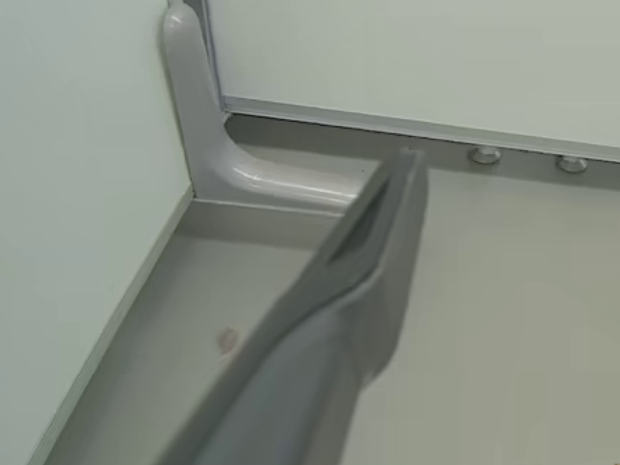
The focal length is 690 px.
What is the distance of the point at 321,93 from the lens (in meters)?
0.725

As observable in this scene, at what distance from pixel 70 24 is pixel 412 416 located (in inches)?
14.95

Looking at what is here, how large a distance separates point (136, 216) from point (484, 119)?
0.339 metres

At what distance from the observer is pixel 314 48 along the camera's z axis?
2.258ft

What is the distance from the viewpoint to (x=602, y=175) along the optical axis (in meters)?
0.766

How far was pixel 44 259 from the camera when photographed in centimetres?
47.6

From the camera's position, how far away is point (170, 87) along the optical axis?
0.586 meters

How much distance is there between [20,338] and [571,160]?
1.872ft

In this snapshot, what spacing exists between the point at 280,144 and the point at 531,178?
0.948ft

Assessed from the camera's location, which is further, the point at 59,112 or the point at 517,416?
the point at 517,416

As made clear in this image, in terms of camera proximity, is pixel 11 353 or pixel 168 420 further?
pixel 168 420

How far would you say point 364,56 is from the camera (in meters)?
0.681

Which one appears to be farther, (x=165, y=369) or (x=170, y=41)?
(x=165, y=369)

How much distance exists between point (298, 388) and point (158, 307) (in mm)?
626

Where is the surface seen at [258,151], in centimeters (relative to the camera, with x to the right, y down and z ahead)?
(-5.4, -9.2, 81.8)

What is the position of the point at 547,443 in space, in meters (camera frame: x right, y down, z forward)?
(0.192, 0.177, 0.557)

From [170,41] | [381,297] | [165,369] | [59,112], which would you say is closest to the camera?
[381,297]

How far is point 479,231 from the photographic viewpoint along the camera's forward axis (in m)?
0.720

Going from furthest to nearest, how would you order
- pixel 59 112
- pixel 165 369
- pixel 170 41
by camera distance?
pixel 165 369, pixel 170 41, pixel 59 112

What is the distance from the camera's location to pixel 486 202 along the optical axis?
74.9 cm

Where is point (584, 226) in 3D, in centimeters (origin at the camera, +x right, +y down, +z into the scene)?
(29.5, -0.2, 71.4)

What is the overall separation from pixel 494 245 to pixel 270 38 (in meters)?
0.306

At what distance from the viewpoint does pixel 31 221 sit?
45.4cm
